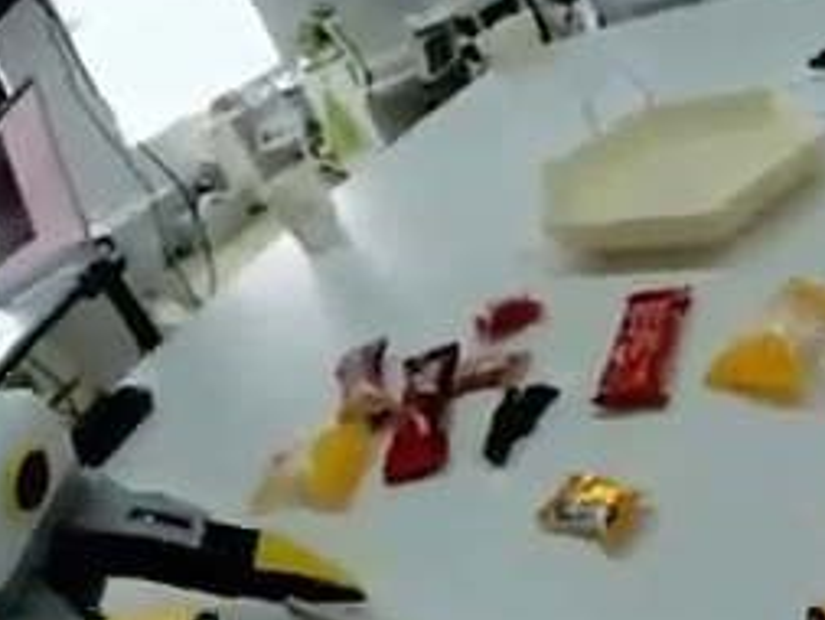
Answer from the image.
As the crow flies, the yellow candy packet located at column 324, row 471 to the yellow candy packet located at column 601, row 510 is 15.7 cm.
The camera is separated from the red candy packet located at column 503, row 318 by 40.7 cm.
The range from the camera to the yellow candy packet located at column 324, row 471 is 33.9 cm.
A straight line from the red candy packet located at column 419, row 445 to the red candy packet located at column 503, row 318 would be 10.2 cm long.
